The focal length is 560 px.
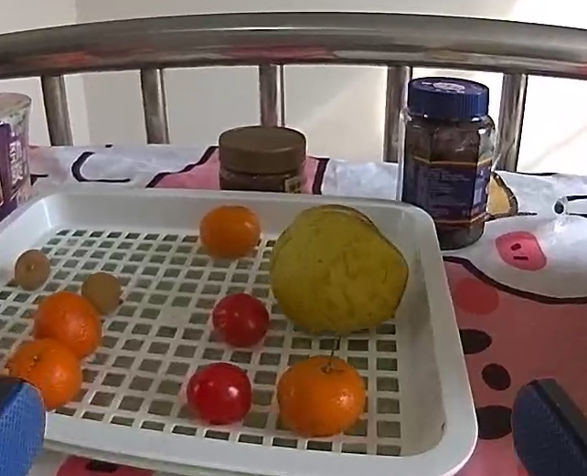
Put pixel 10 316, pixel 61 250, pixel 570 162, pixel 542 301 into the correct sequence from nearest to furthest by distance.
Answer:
pixel 10 316
pixel 542 301
pixel 61 250
pixel 570 162

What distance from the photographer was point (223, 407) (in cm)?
24.0

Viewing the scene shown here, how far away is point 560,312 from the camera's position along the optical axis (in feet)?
1.114

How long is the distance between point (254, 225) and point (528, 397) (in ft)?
0.938

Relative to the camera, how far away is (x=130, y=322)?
323mm

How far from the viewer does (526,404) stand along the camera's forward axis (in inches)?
4.13

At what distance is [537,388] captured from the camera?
0.338ft

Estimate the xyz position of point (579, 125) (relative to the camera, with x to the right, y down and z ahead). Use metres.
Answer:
(0.891, -0.342, 1.565)

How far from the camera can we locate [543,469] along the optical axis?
0.311 ft

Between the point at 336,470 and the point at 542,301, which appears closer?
the point at 336,470

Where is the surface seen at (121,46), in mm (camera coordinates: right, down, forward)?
(-196, -218, 594)

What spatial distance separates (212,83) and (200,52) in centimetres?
111.1

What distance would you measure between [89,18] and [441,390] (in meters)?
1.730

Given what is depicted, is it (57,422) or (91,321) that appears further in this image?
(91,321)

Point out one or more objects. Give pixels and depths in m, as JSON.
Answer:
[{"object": "white tray", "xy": [447, 432], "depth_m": 0.214}]

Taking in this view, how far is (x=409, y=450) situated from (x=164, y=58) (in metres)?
0.509

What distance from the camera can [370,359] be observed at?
0.293 meters

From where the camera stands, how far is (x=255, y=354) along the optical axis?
30.0cm
